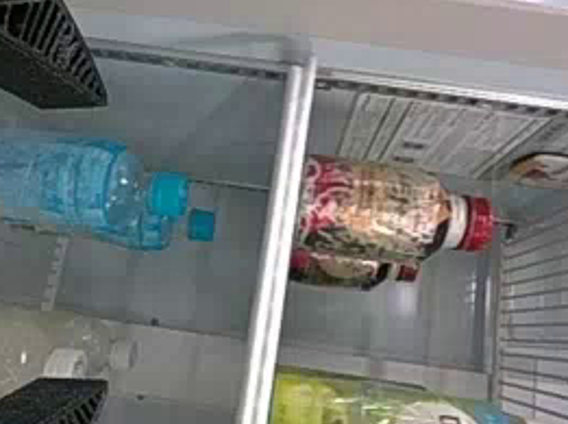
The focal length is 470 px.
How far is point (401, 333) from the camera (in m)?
0.61
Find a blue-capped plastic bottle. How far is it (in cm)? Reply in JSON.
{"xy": [51, 181], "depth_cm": 30.7}
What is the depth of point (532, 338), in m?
0.53
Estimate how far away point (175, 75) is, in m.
0.35
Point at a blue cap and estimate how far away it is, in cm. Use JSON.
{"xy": [166, 203], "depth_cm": 32.3}
